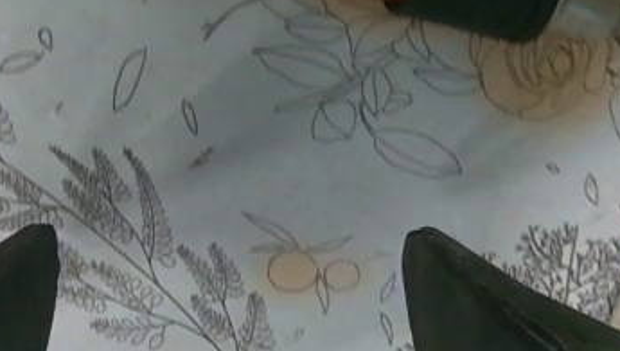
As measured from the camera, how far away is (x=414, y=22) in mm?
143

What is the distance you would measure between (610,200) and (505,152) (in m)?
0.03

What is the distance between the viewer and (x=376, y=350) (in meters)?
0.18

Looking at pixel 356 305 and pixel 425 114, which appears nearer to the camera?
pixel 425 114

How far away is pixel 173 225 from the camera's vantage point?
0.16 meters

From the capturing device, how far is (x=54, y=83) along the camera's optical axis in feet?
0.45

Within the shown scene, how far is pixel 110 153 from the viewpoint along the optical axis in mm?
146

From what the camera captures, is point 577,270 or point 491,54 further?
point 577,270

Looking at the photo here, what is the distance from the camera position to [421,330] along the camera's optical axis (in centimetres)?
14.0

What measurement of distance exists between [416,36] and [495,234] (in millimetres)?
51

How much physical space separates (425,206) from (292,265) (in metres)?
0.03

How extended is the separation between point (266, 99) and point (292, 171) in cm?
1.7

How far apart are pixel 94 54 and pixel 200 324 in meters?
0.07

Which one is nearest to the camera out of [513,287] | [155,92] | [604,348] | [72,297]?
[604,348]

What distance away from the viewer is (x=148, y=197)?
0.500ft

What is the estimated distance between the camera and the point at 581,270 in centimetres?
18.2

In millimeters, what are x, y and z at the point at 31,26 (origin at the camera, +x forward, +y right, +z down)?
(131, -49, -26)

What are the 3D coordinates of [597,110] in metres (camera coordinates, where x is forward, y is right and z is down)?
(0.160, 0.056, -0.013)

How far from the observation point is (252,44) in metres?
0.14

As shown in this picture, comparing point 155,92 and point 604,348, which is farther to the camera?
point 155,92

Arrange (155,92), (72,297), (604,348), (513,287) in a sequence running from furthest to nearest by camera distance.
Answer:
(72,297)
(155,92)
(513,287)
(604,348)

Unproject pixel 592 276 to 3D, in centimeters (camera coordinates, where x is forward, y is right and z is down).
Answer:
(18.3, 6.3, 2.3)
